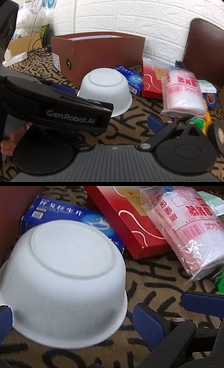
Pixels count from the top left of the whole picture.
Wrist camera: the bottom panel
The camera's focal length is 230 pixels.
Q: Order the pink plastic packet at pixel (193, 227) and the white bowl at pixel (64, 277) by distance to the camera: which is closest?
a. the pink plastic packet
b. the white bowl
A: b. the white bowl
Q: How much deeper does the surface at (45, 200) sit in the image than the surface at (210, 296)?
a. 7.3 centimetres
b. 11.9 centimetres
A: a. 7.3 centimetres
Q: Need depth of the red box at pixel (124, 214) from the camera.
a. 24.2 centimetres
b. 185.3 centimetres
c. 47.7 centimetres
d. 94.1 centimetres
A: a. 24.2 centimetres
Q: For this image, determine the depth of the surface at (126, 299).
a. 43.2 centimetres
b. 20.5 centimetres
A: b. 20.5 centimetres
